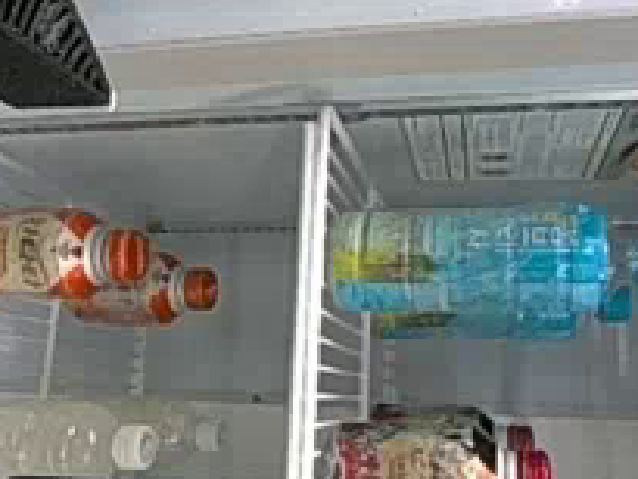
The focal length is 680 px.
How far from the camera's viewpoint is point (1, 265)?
1.574 feet

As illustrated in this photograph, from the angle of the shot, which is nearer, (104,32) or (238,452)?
(104,32)

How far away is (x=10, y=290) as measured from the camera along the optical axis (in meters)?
0.49

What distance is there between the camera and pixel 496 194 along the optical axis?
0.59m

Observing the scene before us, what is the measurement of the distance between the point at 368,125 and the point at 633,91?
0.549ft

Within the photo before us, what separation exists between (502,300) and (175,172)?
1.034 feet

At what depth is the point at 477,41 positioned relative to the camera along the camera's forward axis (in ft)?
1.17

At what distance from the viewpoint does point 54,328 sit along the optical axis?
620 mm

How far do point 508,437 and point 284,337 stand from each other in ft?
0.99

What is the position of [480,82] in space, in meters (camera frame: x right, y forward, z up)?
(0.095, 0.399, 0.092)

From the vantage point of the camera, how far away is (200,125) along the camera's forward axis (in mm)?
482

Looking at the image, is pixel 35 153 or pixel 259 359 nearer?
pixel 35 153

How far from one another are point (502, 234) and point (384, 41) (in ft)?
0.41

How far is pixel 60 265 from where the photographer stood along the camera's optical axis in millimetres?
476

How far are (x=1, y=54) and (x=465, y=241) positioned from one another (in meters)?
0.29

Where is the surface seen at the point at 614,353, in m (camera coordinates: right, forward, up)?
(0.295, 0.651, -0.113)

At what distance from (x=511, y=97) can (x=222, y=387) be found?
1.557ft

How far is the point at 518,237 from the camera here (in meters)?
0.38

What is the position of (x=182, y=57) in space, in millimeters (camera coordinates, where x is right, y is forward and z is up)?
(-77, 397, 103)

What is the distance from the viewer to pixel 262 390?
73.6cm

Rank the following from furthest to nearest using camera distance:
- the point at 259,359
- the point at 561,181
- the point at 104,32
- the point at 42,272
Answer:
1. the point at 259,359
2. the point at 561,181
3. the point at 42,272
4. the point at 104,32

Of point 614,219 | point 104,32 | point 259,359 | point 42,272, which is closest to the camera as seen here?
point 104,32
